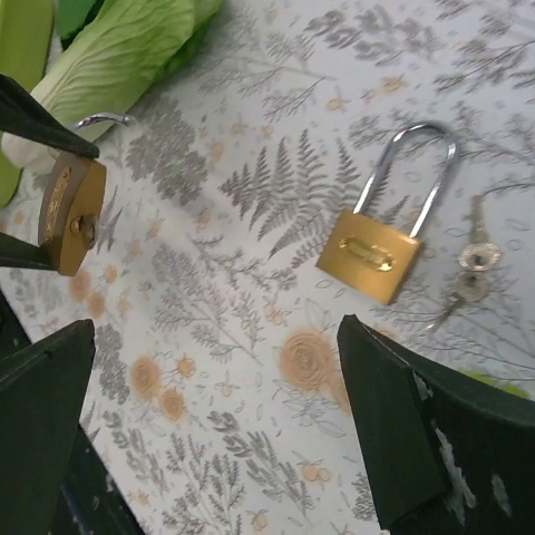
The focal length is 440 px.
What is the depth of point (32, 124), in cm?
23.0
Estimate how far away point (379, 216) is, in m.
0.292
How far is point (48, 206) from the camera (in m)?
0.258
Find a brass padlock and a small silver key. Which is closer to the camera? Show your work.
Brass padlock: pixel (368, 253), depth: about 28.0 cm
Small silver key: pixel (479, 255), depth: about 25.3 cm
Comparison: 25.3 < 28.0
Closer to the camera: small silver key
